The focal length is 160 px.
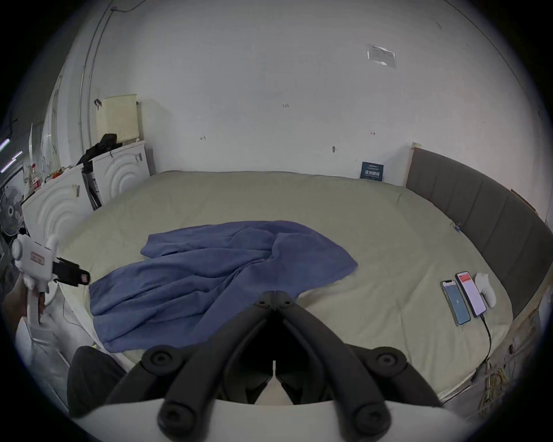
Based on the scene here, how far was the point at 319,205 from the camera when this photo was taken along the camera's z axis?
2.043 ft

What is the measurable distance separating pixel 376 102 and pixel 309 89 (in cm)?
46.3

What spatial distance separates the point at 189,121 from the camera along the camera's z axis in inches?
39.97

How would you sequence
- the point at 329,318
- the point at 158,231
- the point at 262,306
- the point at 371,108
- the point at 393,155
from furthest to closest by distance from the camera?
the point at 393,155, the point at 371,108, the point at 158,231, the point at 329,318, the point at 262,306

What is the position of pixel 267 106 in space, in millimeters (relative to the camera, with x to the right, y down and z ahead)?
(-62, -766, 913)

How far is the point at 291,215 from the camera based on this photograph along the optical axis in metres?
0.557

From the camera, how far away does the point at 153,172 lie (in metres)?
1.296

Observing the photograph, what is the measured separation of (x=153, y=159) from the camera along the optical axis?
4.017 feet

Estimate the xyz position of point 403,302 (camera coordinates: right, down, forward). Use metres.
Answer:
(0.272, 0.175, 0.255)

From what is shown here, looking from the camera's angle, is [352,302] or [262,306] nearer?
[262,306]

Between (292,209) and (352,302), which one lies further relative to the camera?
(292,209)

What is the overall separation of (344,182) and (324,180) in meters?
0.121

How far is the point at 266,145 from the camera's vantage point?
3.458 feet

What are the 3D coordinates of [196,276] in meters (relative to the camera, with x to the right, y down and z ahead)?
(-0.154, 0.107, 0.280)

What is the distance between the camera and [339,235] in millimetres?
462

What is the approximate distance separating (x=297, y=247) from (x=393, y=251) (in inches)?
11.44

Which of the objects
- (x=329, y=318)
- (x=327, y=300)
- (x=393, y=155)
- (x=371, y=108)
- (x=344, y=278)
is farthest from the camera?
(x=393, y=155)

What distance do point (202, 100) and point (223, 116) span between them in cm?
23.0

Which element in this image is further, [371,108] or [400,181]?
[400,181]

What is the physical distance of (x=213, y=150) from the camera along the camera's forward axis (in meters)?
1.122

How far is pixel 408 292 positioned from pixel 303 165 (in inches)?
39.19

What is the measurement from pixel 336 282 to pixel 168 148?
1567mm

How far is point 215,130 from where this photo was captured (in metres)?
1.038
